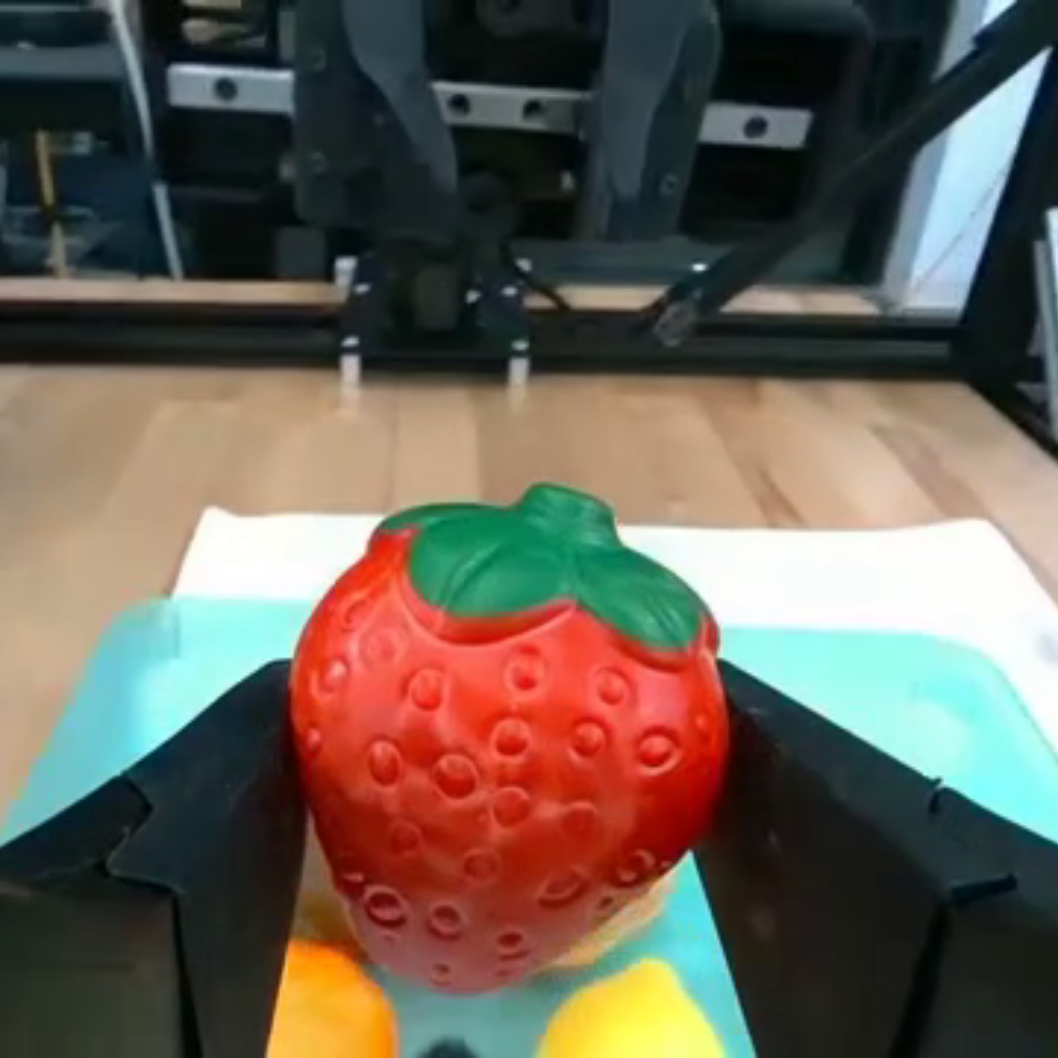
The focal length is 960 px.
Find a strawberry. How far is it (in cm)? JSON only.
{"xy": [506, 700], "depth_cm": 7.5}
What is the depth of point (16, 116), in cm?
89.6
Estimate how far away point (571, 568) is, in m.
0.081
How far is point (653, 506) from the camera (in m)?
0.477
